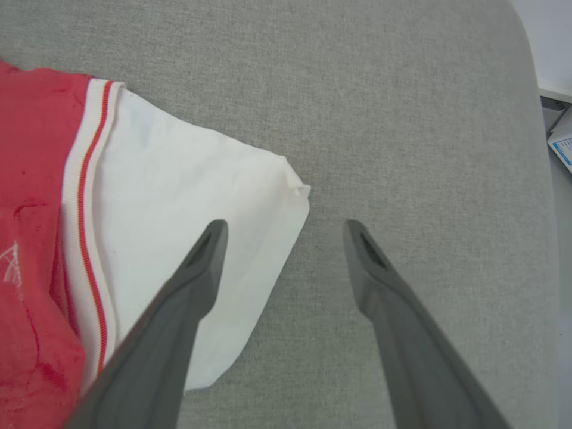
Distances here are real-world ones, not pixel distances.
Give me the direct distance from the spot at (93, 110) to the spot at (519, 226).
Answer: Around 300 millimeters.
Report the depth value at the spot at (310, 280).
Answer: The depth is 173 millimeters.
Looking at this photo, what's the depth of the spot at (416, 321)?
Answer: Its depth is about 72 millimeters.
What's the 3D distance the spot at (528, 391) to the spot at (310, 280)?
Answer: Just about 186 millimeters.
